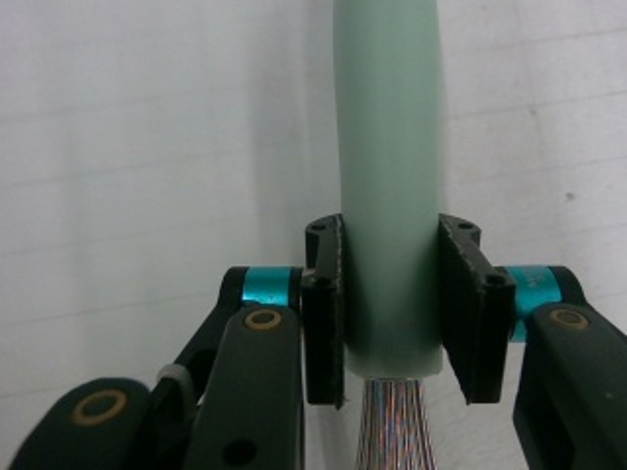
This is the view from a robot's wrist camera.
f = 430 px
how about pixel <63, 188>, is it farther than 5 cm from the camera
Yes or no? Yes.
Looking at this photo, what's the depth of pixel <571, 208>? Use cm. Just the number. 11.8
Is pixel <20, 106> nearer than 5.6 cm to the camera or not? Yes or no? No.
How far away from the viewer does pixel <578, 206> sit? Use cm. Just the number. 11.8
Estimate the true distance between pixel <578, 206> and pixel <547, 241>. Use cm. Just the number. 1.4
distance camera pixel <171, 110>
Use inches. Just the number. 5.0
